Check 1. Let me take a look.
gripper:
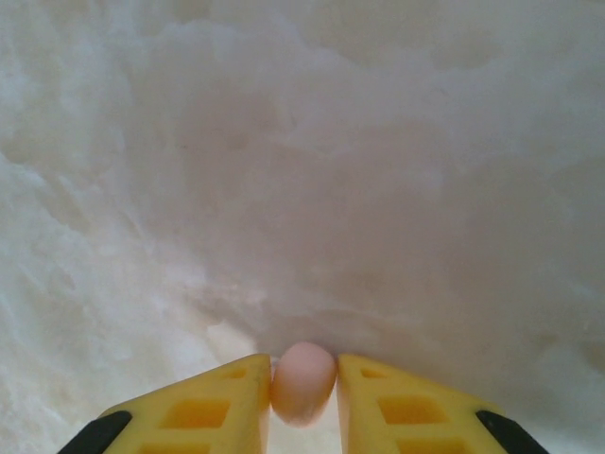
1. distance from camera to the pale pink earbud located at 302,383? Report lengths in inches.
3.4 in
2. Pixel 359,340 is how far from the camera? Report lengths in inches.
3.5 in
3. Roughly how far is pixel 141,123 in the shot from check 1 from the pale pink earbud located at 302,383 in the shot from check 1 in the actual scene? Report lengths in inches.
3.1 in
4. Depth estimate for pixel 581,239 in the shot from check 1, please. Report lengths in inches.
2.5 in
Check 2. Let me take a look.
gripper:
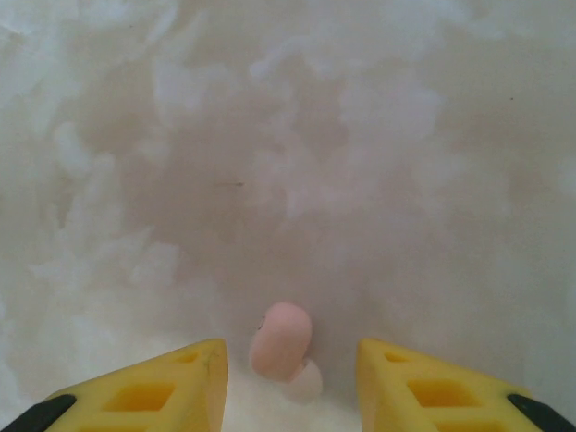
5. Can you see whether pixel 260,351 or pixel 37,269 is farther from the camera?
pixel 37,269
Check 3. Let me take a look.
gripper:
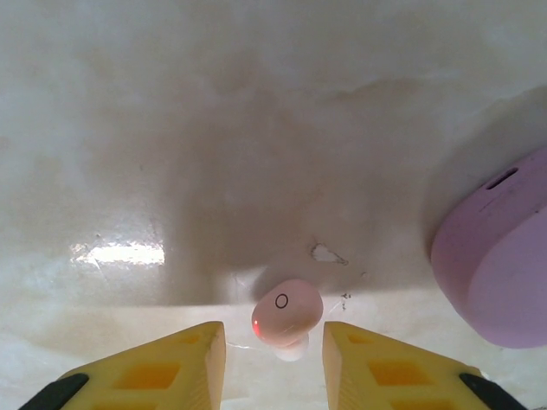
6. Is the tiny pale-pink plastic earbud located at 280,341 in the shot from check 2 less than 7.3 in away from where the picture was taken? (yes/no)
yes
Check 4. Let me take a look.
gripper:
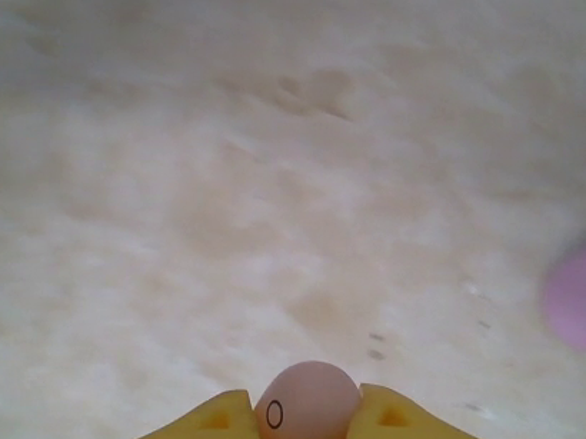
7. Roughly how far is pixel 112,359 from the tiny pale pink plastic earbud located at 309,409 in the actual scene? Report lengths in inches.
10.7 in
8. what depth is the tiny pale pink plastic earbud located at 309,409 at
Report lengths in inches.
3.2 in
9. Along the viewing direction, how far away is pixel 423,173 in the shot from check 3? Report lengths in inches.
3.6 in
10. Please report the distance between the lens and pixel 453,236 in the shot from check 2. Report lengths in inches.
3.7 in
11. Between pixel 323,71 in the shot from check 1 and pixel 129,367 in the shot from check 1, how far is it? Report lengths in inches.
5.0 in
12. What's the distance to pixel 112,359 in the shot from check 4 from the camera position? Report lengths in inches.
12.9 in
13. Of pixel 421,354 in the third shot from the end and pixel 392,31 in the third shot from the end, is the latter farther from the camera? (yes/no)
yes
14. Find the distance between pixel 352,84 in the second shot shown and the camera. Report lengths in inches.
4.2 in
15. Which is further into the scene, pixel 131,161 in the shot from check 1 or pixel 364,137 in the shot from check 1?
pixel 131,161 in the shot from check 1
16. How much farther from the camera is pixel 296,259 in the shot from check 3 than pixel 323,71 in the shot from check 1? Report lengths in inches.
1.0 in
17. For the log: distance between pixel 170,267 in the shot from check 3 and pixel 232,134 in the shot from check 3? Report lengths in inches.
1.7 in
